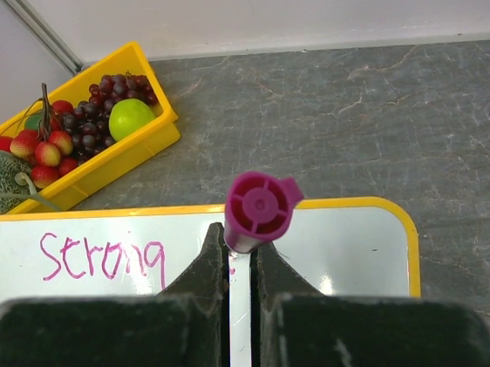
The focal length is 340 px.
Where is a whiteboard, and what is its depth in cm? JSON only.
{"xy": [353, 246], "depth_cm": 20.5}
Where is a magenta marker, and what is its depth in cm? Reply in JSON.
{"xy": [262, 200], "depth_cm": 7.0}
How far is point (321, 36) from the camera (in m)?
0.547
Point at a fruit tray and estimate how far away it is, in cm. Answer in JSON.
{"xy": [159, 134], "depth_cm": 50.6}
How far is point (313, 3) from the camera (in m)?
0.511
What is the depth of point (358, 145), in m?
0.428
